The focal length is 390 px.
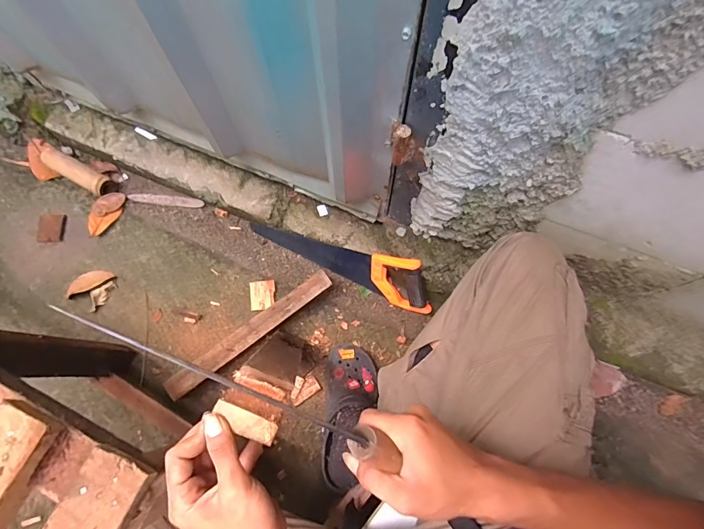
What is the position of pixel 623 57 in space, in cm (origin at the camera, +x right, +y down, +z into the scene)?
(23.3, -17.7, 33.1)

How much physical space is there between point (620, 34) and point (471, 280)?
1.120ft

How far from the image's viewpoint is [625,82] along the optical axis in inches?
13.85

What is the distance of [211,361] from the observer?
74.5 centimetres

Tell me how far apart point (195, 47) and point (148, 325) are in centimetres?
56.6

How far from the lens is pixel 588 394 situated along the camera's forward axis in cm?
45.7

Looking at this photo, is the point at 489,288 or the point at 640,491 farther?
the point at 640,491

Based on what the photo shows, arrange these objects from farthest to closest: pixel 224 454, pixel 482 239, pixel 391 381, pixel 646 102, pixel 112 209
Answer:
pixel 112 209 > pixel 482 239 > pixel 391 381 > pixel 646 102 > pixel 224 454

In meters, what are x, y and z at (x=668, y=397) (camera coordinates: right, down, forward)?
(0.618, 0.260, 0.756)

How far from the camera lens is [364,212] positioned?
2.569 feet

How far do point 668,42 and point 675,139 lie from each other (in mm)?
116

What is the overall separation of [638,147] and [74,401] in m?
1.016

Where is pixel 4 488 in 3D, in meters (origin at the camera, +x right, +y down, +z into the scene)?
(-0.306, 0.197, 0.341)

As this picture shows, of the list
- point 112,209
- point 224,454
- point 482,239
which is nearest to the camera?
point 224,454

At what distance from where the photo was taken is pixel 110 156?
899mm

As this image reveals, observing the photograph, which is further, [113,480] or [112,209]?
[112,209]

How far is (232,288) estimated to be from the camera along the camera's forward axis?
0.851m

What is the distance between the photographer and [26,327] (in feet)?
2.709

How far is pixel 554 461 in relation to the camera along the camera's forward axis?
43.7 centimetres

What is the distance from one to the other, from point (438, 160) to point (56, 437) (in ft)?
1.780

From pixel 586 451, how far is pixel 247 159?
2.413 ft

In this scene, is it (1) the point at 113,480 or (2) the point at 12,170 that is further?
(2) the point at 12,170

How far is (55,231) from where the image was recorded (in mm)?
888
